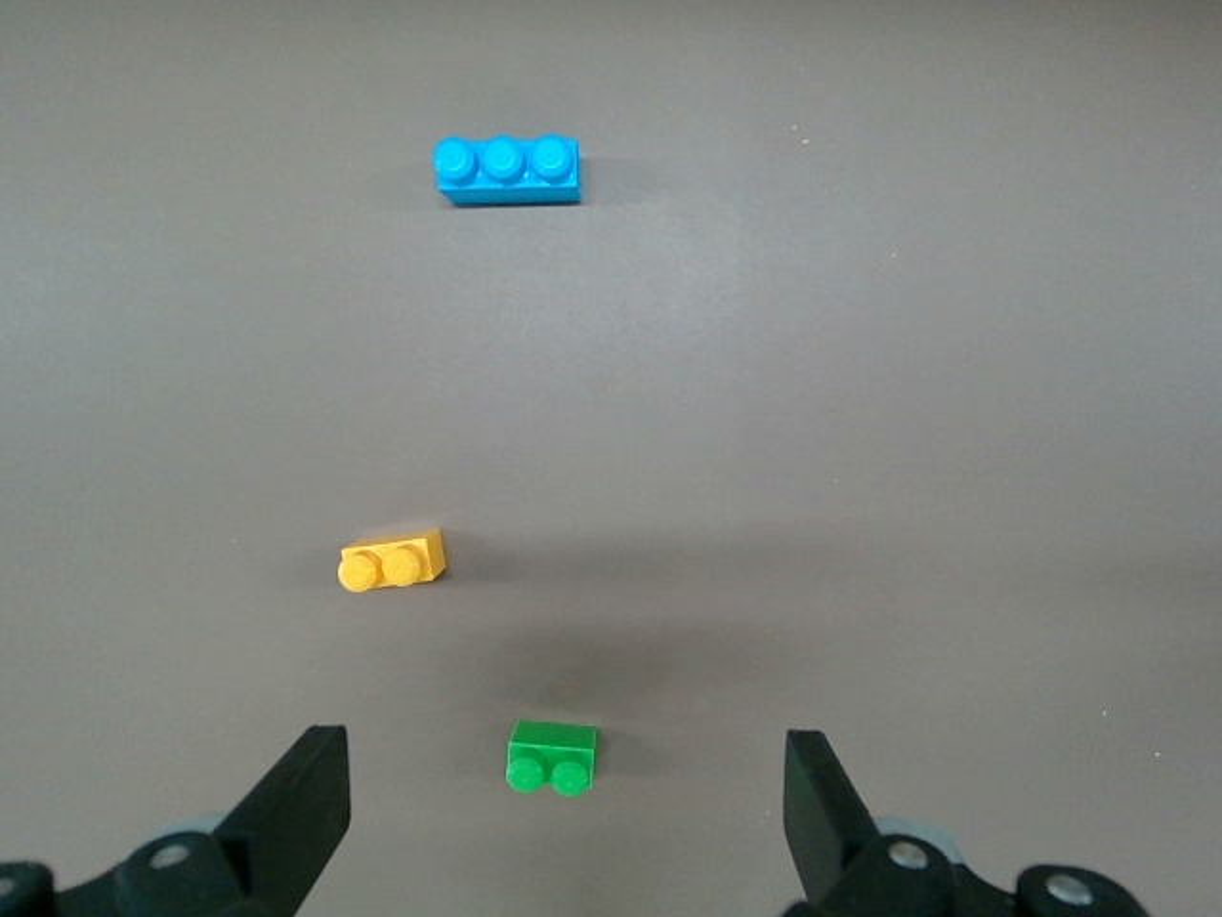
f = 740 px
[INFO] the yellow block width: 32 mm
[INFO] the green brick @ x=548, y=753 width: 62 mm
[INFO] the blue brick @ x=503, y=170 width: 45 mm
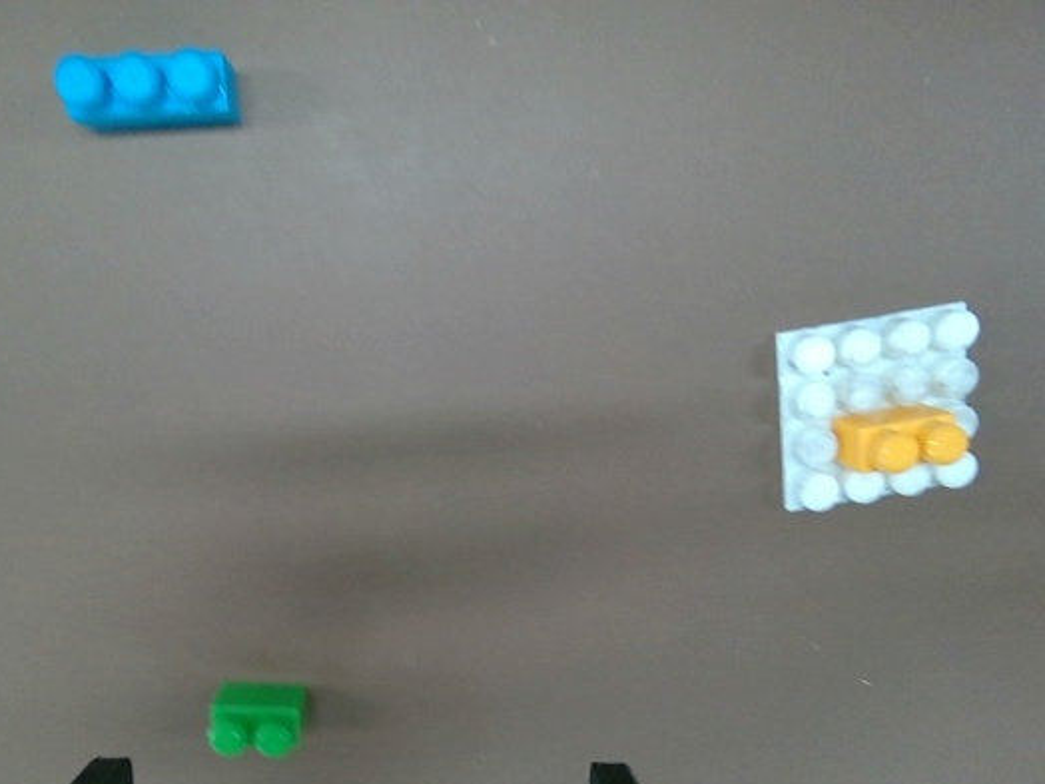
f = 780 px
[INFO] the green two-stud brick @ x=258, y=717 width: 66 mm
